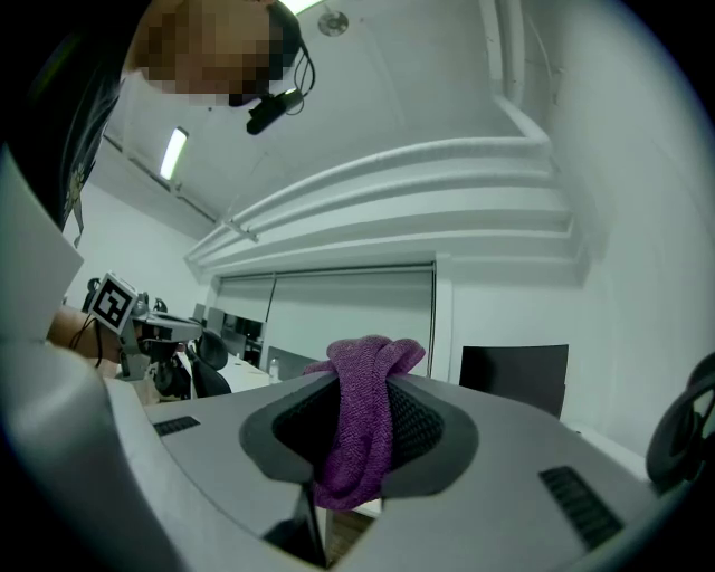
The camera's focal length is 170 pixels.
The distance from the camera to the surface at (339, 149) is 1.69 meters.
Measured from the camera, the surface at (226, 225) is 1.34 meters away.
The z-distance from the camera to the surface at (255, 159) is 1.80 meters.
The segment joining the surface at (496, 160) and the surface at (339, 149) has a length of 1.66 meters.
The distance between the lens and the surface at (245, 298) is 2.08 meters.
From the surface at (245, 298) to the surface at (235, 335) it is 0.74 meters.
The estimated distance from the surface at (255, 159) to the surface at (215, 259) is 1.75 meters.
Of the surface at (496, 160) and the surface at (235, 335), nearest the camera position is the surface at (496, 160).
